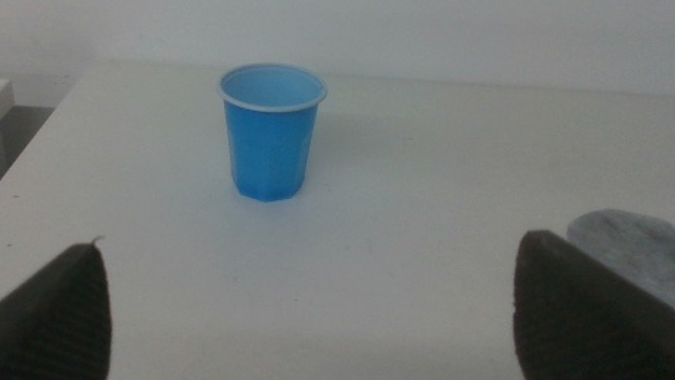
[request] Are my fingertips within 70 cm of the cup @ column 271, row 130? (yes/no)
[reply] Yes.
